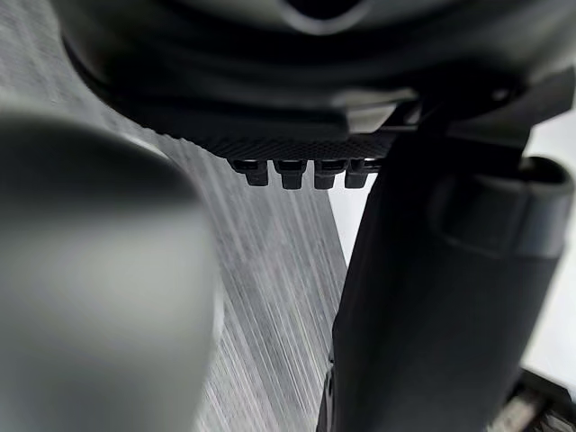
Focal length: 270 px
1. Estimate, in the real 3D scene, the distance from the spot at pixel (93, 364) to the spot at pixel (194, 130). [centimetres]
16.3 centimetres
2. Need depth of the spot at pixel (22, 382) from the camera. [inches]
4.5 inches
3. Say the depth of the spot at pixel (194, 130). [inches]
2.3 inches
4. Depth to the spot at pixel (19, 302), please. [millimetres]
119 millimetres
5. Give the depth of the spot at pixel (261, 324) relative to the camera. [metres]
0.702 metres
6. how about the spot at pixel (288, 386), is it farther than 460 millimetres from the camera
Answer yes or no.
yes
